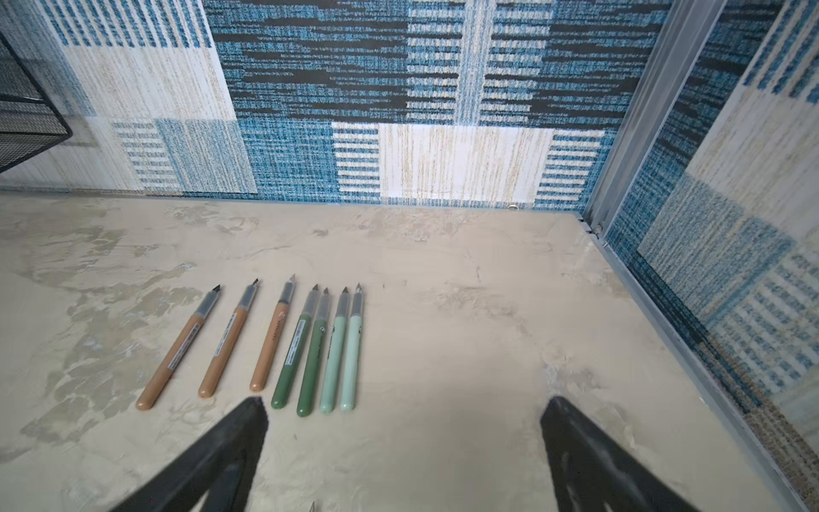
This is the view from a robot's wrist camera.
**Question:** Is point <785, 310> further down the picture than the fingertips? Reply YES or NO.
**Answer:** NO.

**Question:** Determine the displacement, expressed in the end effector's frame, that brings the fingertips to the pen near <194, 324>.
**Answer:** 19.6 cm left / 9.2 cm down / 15.5 cm forward.

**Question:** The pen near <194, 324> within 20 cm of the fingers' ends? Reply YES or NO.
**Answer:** NO.

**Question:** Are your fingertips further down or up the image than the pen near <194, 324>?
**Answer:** Down.

